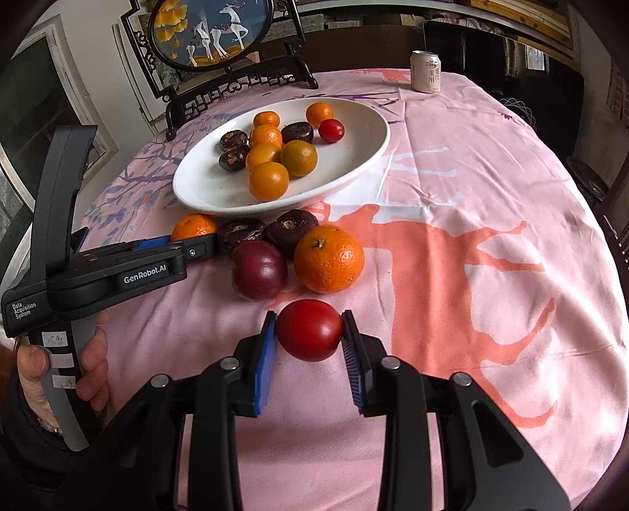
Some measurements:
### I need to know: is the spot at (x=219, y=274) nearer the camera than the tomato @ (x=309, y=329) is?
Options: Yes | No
No

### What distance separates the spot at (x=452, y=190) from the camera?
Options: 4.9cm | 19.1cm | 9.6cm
19.1cm

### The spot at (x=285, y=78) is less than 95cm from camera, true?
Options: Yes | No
Yes

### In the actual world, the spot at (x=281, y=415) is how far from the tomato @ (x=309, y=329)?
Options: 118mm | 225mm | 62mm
62mm

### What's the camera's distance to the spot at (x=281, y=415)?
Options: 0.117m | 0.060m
0.117m

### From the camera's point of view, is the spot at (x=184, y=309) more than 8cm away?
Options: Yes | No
Yes

